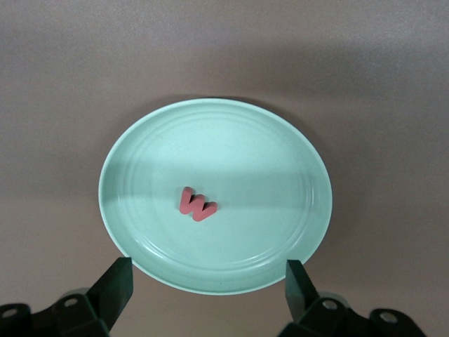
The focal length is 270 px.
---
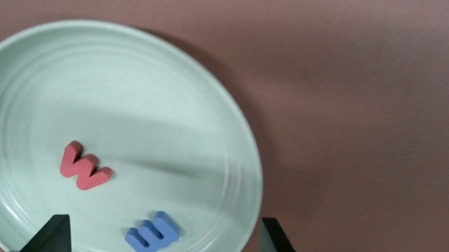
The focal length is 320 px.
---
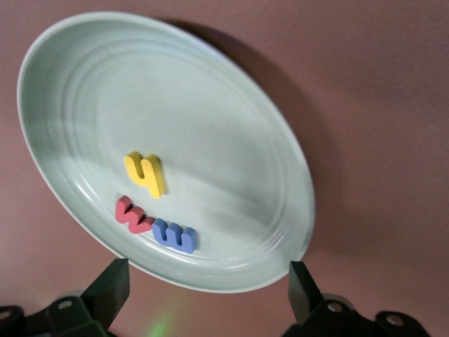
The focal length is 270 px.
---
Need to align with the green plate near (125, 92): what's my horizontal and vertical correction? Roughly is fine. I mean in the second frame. Needs 27 mm to the left and 71 mm up to point at the green plate near (125, 92).
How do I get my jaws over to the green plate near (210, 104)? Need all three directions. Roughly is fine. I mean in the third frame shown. 2 mm to the right, 99 mm up and 8 mm back.
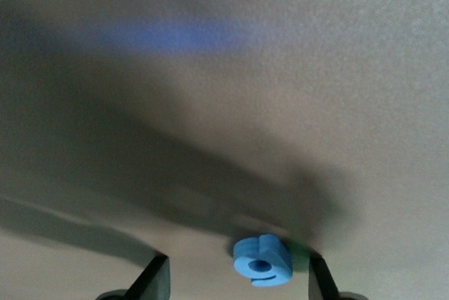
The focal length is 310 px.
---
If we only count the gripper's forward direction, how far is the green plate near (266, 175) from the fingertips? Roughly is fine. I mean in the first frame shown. 82 mm forward.
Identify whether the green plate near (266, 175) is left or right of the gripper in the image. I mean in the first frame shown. Going by the photo, right.
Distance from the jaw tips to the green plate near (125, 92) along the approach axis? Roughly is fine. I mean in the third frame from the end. Close to 43 mm.
